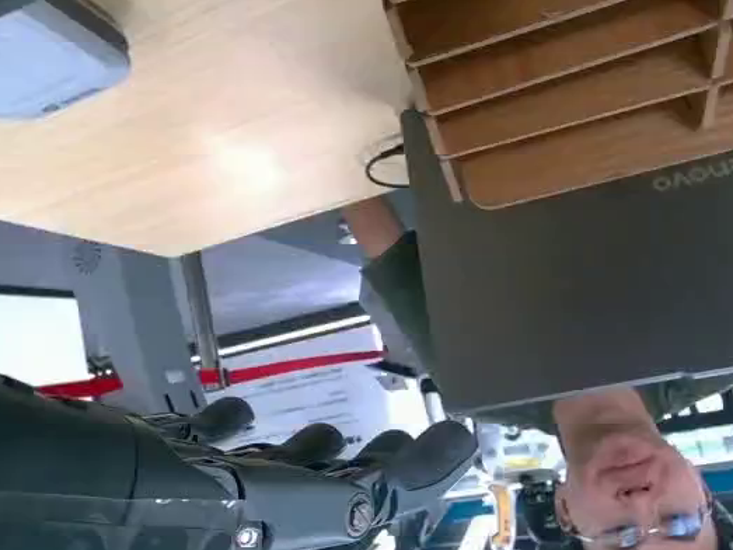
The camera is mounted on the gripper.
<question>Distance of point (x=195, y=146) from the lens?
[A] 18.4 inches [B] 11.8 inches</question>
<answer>A</answer>
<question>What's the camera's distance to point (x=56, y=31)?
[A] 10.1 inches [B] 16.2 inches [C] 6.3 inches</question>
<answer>A</answer>
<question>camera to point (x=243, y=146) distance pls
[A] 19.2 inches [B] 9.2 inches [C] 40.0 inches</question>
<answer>A</answer>
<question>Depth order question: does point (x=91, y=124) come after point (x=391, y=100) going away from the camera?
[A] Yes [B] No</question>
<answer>B</answer>
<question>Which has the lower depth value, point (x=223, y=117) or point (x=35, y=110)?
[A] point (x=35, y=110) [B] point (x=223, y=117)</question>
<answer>A</answer>
